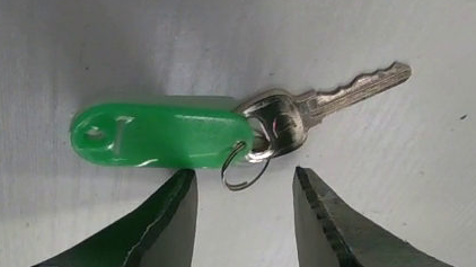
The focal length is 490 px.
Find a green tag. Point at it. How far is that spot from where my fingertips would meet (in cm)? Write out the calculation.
Where the fingertips would meet: pixel (247, 178), depth ≈ 14.9 cm
Green tag: pixel (174, 134), depth ≈ 12.9 cm
Forward = object depth - fingertip depth = 12.9 - 14.9 = -2.0 cm
Right of the fingertips ≈ -1.9 cm
Down from the fingertips ≈ -1.4 cm
Distance = sqrt(forward^2 + right^2 + down^2) = sqrt((-2.0)^2 + (-1.9)^2 + (-1.4)^2) = 3.1 cm
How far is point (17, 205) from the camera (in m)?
0.138
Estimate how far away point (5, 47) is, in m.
0.102
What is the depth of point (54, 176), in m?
0.133
